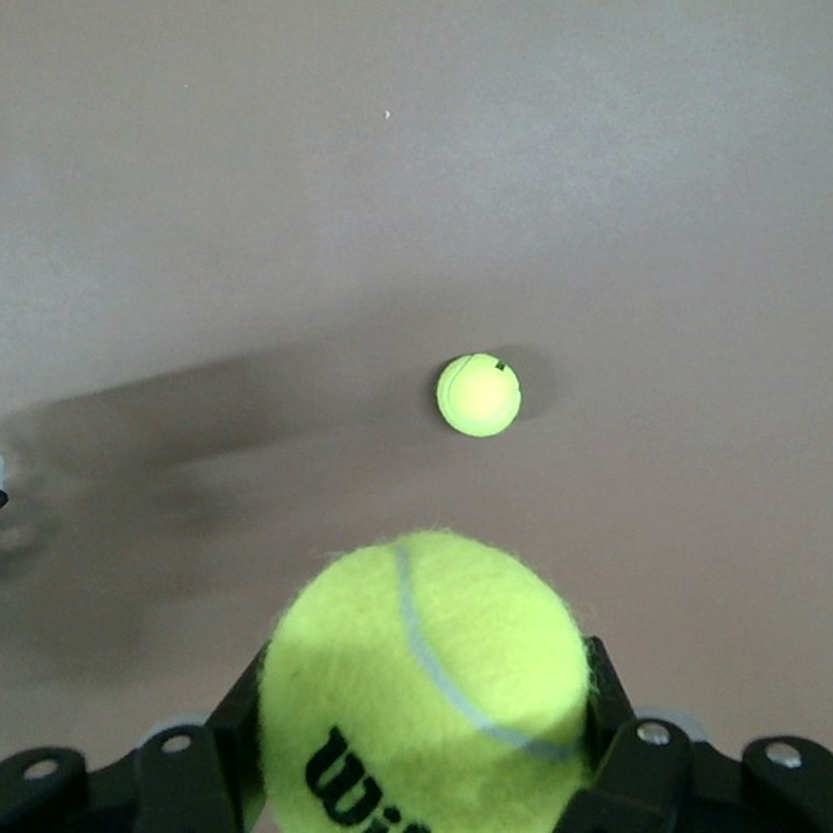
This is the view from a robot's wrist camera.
Q: Let's figure out how wide the loose ball at pixel (481,393) is. Give it in centimetres. Reply in plain English.
A: That'd be about 7 cm.
Q: Which of the loose ball at pixel (481,393) and the held ball at pixel (424,688) is at the front, depth-wise? Reply in plain English.
A: That would be the held ball.
